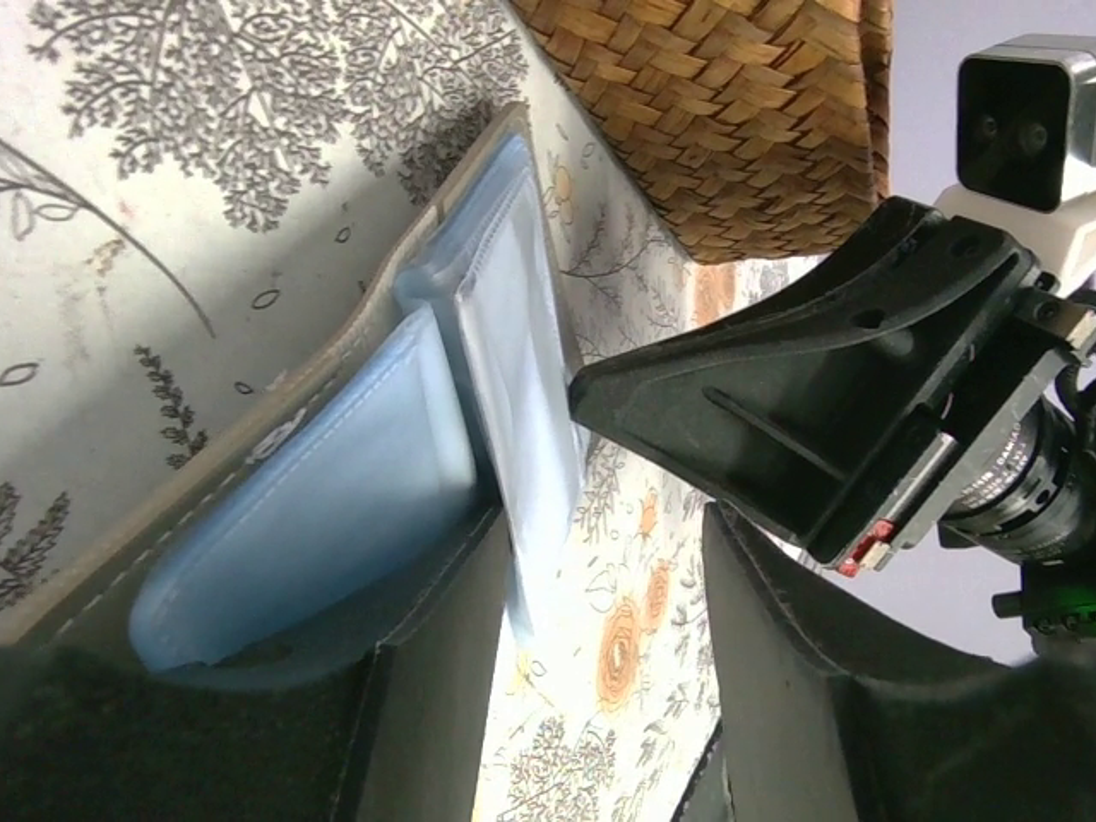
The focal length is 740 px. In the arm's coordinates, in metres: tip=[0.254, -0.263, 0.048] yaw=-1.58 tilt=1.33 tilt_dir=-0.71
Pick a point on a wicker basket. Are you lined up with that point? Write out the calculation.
Wicker basket: at (730, 89)
Where the gripper would land if lowered straight down: (443, 500)
Offset right in the picture ≈ 0.057 m
Offset up in the picture ≈ 0.106 m
Picture right, in the arm's axes = (cos(yaw), sin(yaw)) = (cos(-1.58), sin(-1.58)) = (-0.009, -1.000)
Picture up, in the arm's axes = (-sin(yaw), cos(yaw)) = (1.000, -0.009)
Move = offset right * picture right + offset up * picture up = 0.057 * (-0.009, -1.000) + 0.106 * (1.000, -0.009) = (0.105, -0.058) m
Target = tip + move = (0.254, -0.263) + (0.105, -0.058) = (0.359, -0.321) m
Distance to move = sqrt(0.105^2 + (-0.058)^2) = 0.120 m
Lined up (within 0.02 m)? 0.120 >= 0.02, so no
